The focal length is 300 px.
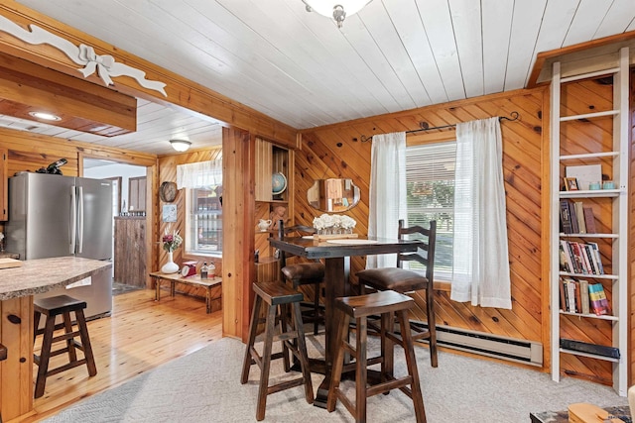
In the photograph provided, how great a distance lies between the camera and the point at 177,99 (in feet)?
7.20

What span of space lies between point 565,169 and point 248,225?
2.76 m

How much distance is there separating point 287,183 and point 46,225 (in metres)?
2.74

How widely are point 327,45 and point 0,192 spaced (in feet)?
12.8

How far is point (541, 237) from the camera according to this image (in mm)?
2445

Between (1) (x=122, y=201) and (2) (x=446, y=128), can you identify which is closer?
(2) (x=446, y=128)

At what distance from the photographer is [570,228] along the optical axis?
7.12 feet

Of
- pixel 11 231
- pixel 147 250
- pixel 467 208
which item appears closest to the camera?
pixel 467 208

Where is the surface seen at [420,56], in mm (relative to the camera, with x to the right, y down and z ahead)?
(695, -1047, 1998)

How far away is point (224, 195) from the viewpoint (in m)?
3.19

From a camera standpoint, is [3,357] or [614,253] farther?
[614,253]

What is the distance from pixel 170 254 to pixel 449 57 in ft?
14.6

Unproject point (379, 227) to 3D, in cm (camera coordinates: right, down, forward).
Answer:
(63, 16, 302)

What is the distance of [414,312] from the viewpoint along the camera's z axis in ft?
9.62

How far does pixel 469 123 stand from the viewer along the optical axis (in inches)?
105

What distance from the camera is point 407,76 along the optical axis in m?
2.29

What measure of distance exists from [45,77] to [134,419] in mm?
2211

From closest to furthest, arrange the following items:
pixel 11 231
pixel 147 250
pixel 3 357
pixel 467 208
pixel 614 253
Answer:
pixel 3 357 → pixel 614 253 → pixel 467 208 → pixel 11 231 → pixel 147 250

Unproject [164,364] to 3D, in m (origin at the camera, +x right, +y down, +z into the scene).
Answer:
(-1.31, 1.31, 2.53)

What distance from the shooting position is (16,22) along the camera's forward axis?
1.43 metres

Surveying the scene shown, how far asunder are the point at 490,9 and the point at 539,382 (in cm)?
254

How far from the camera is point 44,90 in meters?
1.92

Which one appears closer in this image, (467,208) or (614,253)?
(614,253)
